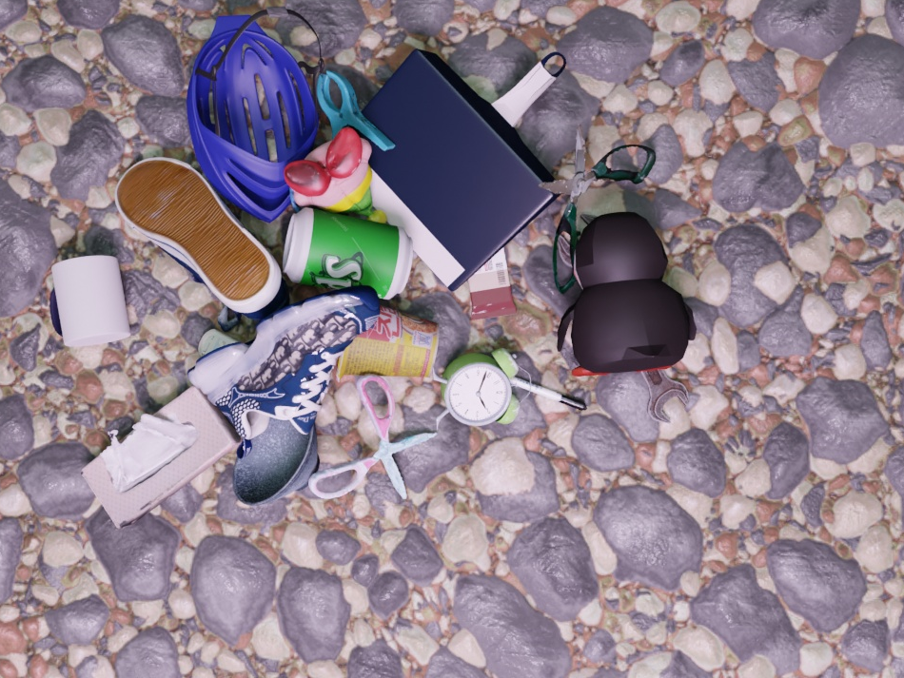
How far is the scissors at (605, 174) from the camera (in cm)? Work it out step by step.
Edge pixels: (650, 147), (555, 288)
Actual size across the view ≈ 20.1 cm
Size in pixels = sqrt((650 - 555)^2 + (288 - 147)^2) = 170 px
Focal length ≈ 870 px
Distance = focal length * actual size / size in pixels = 870 * 20.1 / 170 = 102.9 cm
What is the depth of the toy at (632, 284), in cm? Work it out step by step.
Edge pixels: (626, 211), (626, 372)
Actual size across the view ≈ 18.1 cm
Size in pixels = 372 - 211 = 161 px
Distance = focal length * actual size / size in pixels = 870 * 18.1 / 161 = 97.8 cm
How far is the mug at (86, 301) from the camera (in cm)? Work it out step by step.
Edge pixels: (90, 255), (90, 346)
Actual size across the view ≈ 11.2 cm
Size in pixels = 346 - 255 = 91 px
Distance = focal length * actual size / size in pixels = 870 * 11.2 / 91 = 107.1 cm
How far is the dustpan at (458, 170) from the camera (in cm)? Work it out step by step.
Edge pixels: (377, 92), (512, 238)
Actual size across the view ≈ 23.9 cm
Size in pixels = sqrt((512 - 377)^2 + (238 - 92)^2) = 199 px
Distance = focal length * actual size / size in pixels = 870 * 23.9 / 199 = 104.5 cm
